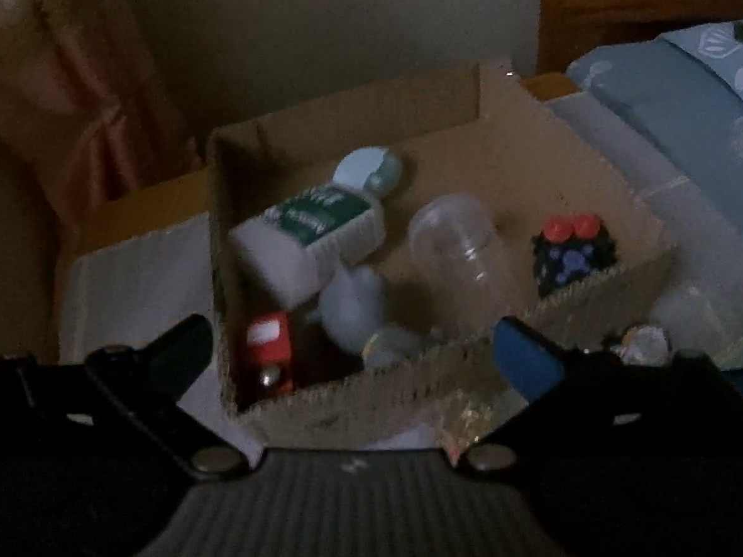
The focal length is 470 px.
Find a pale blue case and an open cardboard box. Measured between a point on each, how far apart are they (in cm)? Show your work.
Pale blue case: at (368, 168), depth ≈ 36.1 cm
Open cardboard box: at (535, 139), depth ≈ 35.2 cm
Offset across the image ≈ 13.6 cm
Depth offset = 36.1 - 35.2 = 0.9 cm
Total distance = √(offset across the image² + depth offset²) = √(13.6² + 0.9²) = 13.6 cm
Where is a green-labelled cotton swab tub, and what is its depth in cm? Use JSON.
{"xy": [314, 220], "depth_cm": 28.1}
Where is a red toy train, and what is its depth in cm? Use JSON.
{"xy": [267, 347], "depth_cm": 22.6}
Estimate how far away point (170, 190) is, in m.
0.43
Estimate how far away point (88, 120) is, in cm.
51.8
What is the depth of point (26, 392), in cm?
7.5
